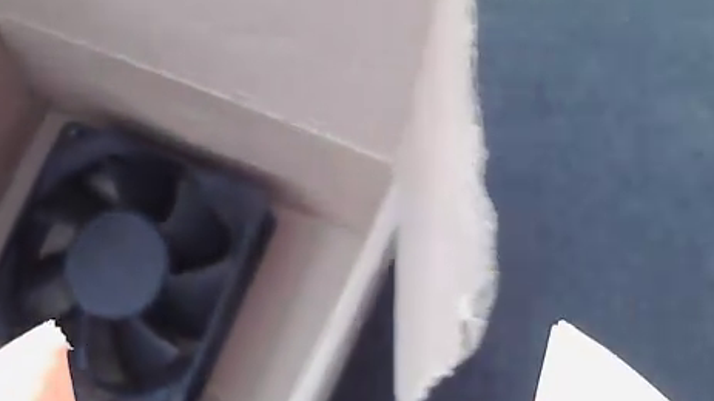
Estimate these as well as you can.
With the gripper opened to 60 millimeters, will the cooling fan seen at (134,247) fit between the fingers?
nope
How far away from the viewer does the cooling fan seen at (134,247) sit, in mm?
320 millimeters
